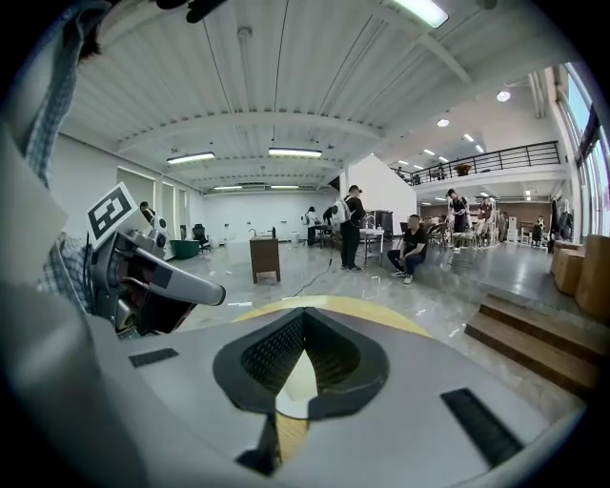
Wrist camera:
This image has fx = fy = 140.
**From where this photo was taken, how far away is point [193, 259]?**
Its depth is about 12.5 ft.

**Point [297, 209] — depth?**
Maybe 16.5 ft.

**I want to know how far point [227, 174] is from the camera.**
That's 14.5 ft.

